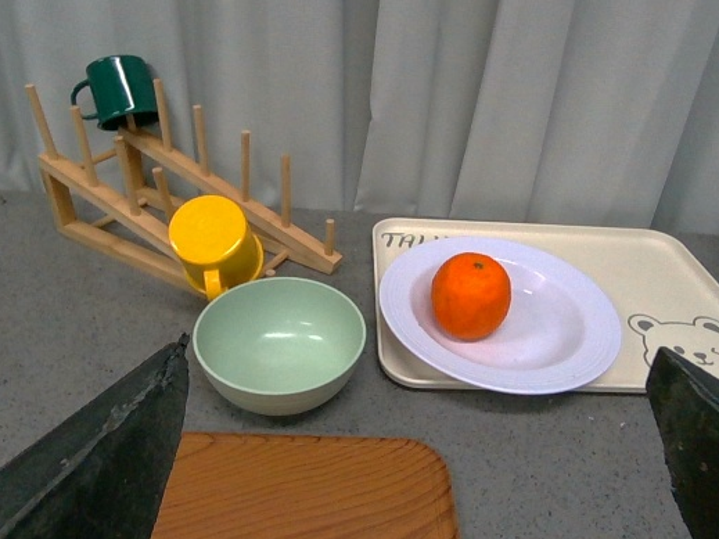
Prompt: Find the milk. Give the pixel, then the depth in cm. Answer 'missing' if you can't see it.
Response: missing

Prompt: Point to a wooden rack. Answer 'missing' if you can't see it.
Response: [180, 162]

Prompt: At what distance from the camera does the point at [427, 495] appear?
Response: About 38.0 centimetres.

Prompt: What's the distance from my viewpoint to the point at [212, 295]?
Response: About 47.7 centimetres.

